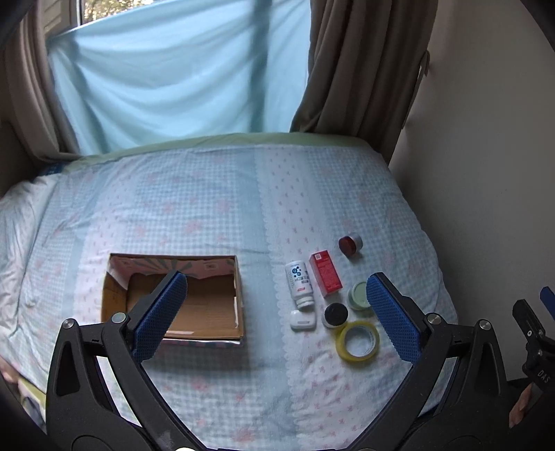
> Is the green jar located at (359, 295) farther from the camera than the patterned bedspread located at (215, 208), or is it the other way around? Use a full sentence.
Measured from the camera, the farther of the green jar located at (359, 295) and the patterned bedspread located at (215, 208) is the patterned bedspread.
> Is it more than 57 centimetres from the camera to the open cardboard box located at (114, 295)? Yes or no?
no
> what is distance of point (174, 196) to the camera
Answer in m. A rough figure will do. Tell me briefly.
Measured from the camera, point (174, 196) is 0.61 metres away.
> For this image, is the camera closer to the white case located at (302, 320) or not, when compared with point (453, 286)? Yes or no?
yes
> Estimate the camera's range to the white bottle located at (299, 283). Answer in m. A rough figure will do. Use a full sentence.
The camera sees the white bottle located at (299, 283) at a depth of 0.45 metres.
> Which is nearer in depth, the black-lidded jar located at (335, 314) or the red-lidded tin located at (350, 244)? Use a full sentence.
Out of the black-lidded jar located at (335, 314) and the red-lidded tin located at (350, 244), closest to the camera is the black-lidded jar.
